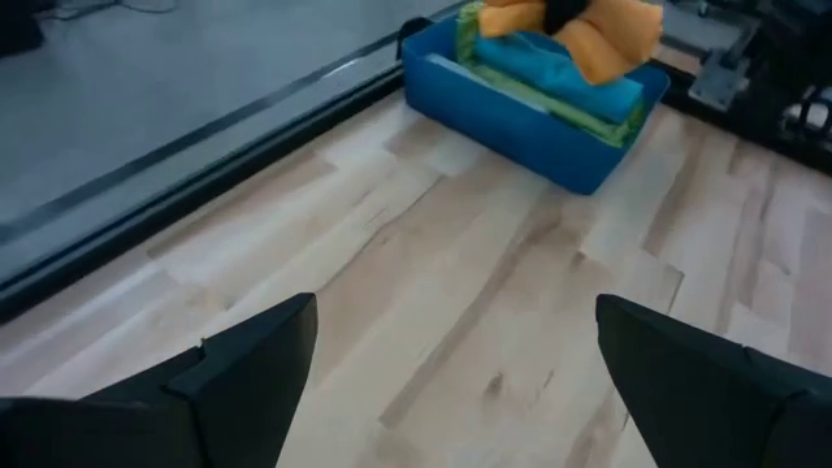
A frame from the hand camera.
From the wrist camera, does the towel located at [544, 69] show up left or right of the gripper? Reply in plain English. With respect to the fingers, the towel located at [544, 69] is located on the right.
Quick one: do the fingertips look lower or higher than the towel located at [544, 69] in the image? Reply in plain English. In the image, the fingertips appear lower than the towel located at [544, 69].
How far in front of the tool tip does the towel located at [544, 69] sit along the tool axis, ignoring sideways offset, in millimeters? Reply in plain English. The forward distance from the fingertips along the approach axis to the towel located at [544, 69] is 413 mm.
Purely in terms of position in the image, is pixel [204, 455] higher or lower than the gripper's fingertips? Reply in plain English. Pixel [204, 455] is lower in the image.
